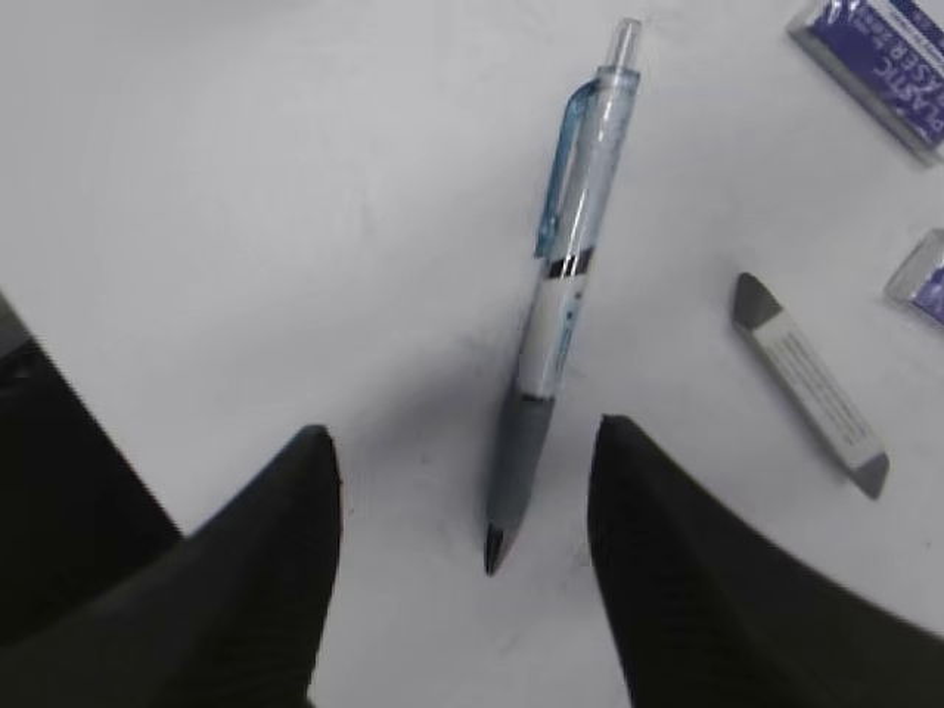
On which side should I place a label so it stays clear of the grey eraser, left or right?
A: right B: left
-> B
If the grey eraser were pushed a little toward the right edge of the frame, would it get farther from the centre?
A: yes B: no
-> A
